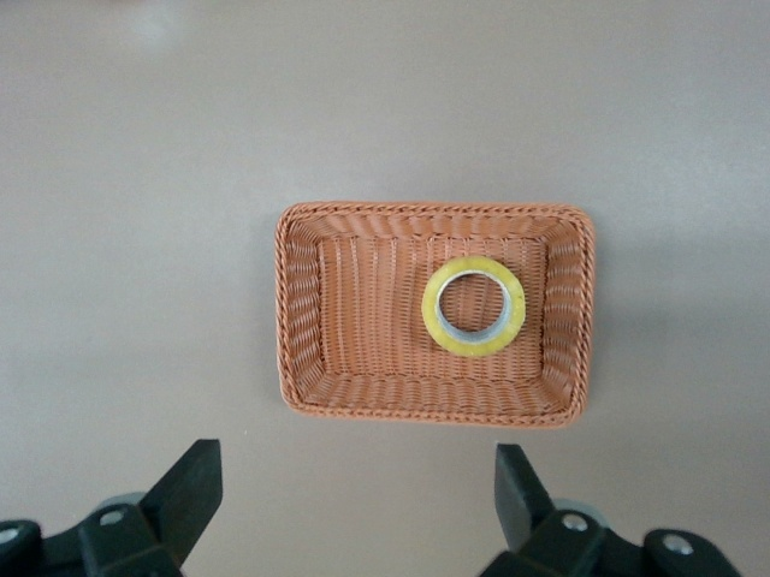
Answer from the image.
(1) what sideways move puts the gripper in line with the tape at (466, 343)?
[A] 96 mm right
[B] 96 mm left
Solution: A
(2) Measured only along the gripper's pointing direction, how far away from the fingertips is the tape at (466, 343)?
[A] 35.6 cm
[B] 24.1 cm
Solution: A
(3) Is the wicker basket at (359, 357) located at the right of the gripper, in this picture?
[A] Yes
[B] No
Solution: B
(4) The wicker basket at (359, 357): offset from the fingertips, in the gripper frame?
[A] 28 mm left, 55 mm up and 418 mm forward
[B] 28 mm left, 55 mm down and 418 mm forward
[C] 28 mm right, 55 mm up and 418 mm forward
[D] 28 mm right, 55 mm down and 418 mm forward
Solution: B
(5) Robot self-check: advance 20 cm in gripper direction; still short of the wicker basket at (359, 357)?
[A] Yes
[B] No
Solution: A
